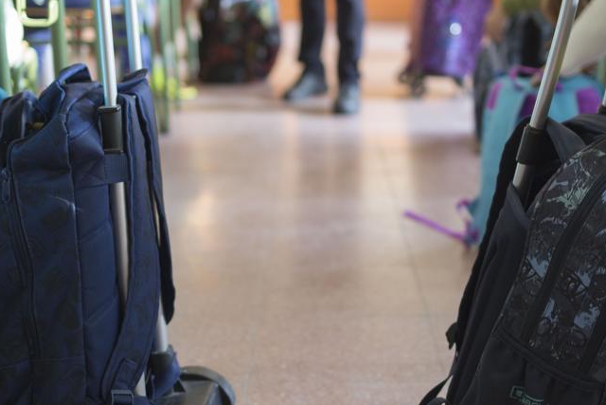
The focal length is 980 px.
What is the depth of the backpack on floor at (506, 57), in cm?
283.0
